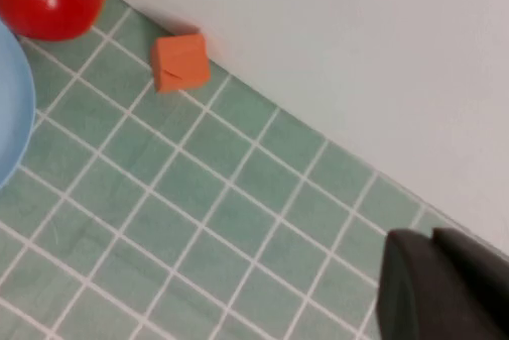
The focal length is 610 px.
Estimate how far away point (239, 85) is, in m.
0.510
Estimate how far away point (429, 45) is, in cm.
32.9
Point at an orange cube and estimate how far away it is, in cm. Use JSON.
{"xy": [178, 57], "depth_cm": 47.3}
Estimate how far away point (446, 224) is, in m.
0.519
